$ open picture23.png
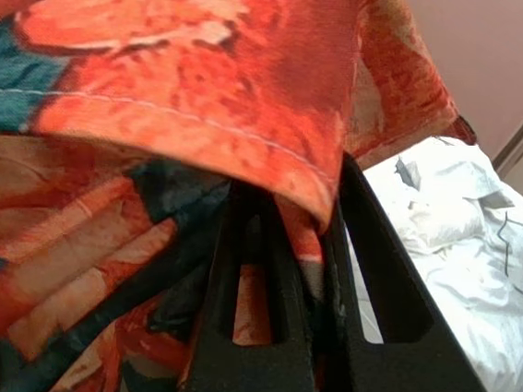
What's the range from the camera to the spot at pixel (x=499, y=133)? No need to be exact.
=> 115 in
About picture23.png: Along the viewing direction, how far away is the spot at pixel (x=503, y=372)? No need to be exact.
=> 39 in
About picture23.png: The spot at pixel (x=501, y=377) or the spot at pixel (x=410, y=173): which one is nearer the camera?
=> The spot at pixel (x=501, y=377)
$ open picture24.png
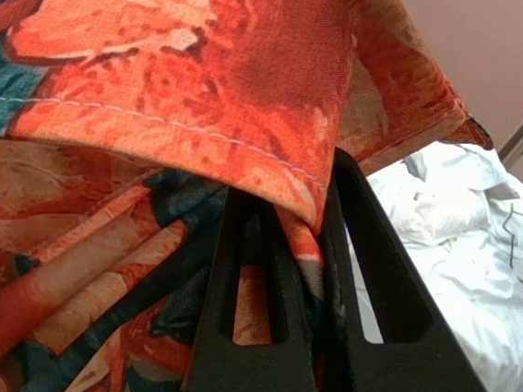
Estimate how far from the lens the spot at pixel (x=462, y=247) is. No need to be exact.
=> 44 in
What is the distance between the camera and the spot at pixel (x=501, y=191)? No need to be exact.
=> 58 in
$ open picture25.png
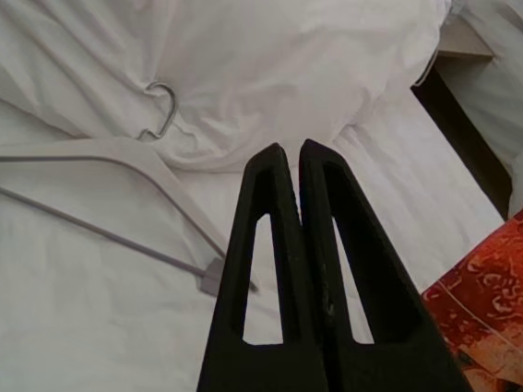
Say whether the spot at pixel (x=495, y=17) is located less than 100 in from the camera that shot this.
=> Yes
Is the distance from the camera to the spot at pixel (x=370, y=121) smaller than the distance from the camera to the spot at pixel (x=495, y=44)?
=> Yes
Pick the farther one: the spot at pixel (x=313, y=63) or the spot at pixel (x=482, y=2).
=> The spot at pixel (x=482, y=2)
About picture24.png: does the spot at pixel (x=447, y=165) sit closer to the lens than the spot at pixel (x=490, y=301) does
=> No
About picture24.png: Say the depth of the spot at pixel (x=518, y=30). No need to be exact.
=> 106 in
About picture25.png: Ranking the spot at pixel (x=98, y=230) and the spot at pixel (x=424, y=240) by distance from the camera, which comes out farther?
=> The spot at pixel (x=424, y=240)
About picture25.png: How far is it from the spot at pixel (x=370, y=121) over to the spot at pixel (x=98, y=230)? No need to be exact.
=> 23 in
